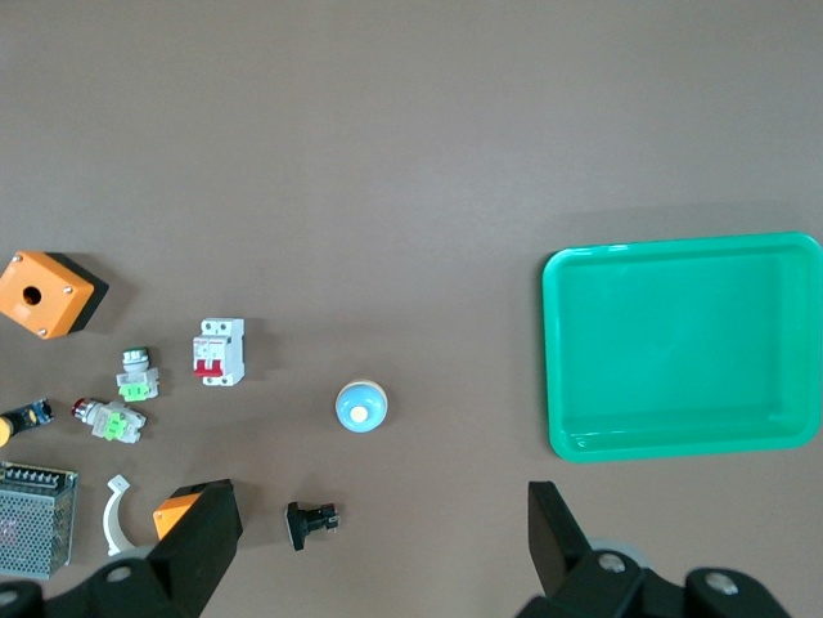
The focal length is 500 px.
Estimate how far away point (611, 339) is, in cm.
62.1
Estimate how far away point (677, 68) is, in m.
0.59
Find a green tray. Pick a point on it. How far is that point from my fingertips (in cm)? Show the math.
Where the fingertips would meet: pixel (381, 492), depth ≈ 16.4 cm
Green tray: pixel (684, 341), depth ≈ 62.1 cm
Forward = object depth - fingertip depth = 62.1 - 16.4 = 45.7 cm
Right of the fingertips ≈ 35.0 cm
Down from the fingertips ≈ -2.1 cm
Total distance = sqrt(forward^2 + right^2 + down^2) = sqrt(45.7^2 + 35.0^2 + (-2.1)^2) = 57.6 cm
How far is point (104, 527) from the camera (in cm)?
63.2
